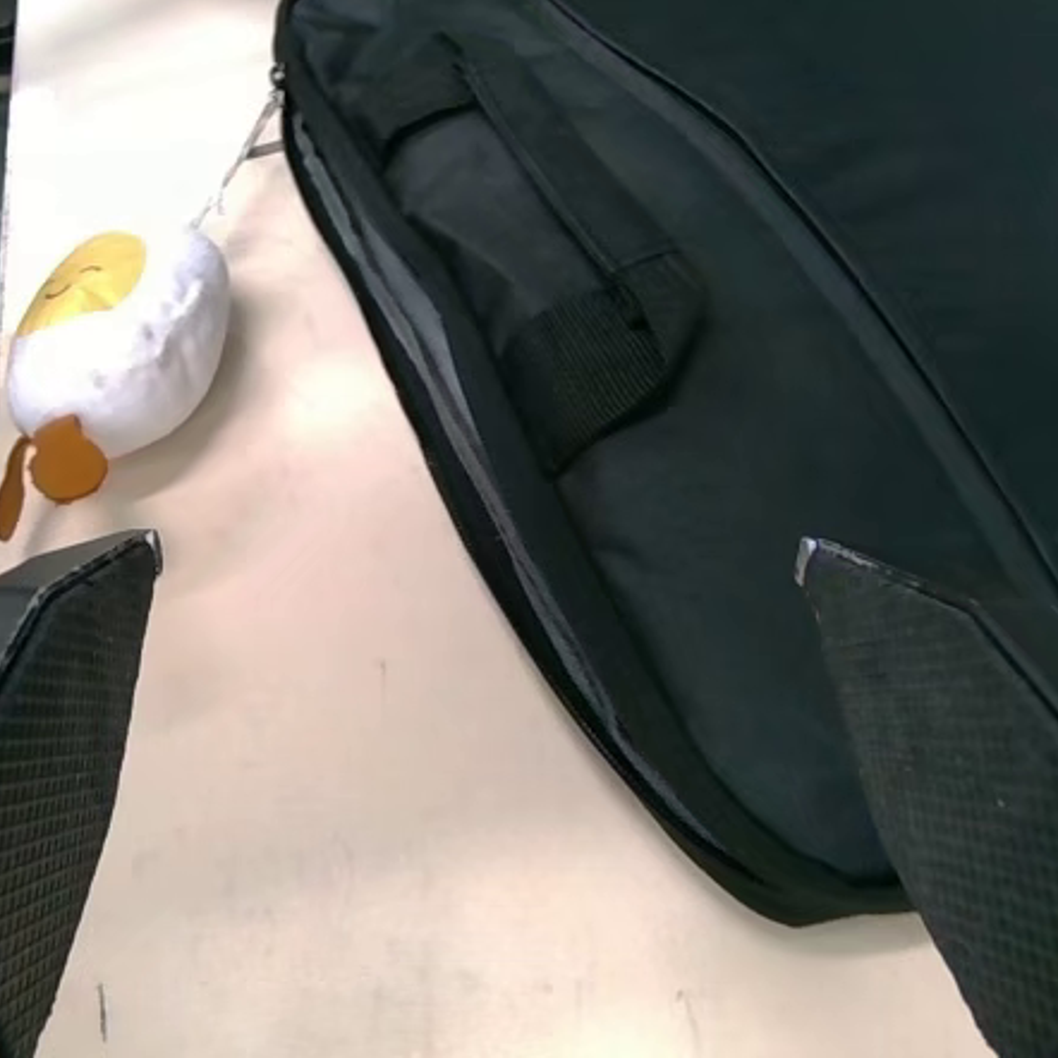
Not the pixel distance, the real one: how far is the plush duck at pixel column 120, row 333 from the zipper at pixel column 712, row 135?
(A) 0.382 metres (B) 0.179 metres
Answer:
(B)
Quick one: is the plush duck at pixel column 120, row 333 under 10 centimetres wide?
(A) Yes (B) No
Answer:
(A)
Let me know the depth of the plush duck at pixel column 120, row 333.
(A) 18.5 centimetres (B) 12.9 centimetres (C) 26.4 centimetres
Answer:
(C)
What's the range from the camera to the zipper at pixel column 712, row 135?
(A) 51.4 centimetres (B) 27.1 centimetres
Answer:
(B)
